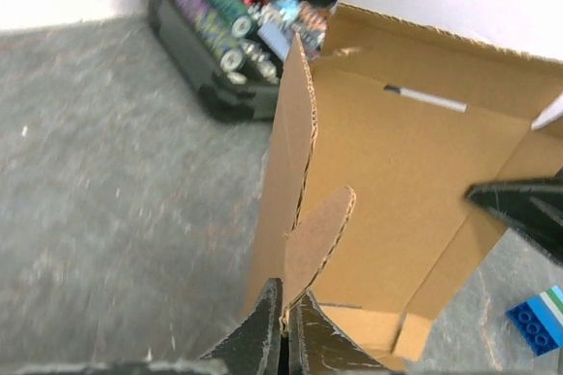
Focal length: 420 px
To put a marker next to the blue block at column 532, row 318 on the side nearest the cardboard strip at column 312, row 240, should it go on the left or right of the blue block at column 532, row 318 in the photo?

left

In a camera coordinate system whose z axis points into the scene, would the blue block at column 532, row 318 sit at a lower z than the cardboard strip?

no

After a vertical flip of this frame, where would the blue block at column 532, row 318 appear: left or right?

right

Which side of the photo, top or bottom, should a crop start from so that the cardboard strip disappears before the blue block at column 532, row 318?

top

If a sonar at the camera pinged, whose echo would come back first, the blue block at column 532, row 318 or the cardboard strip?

the cardboard strip

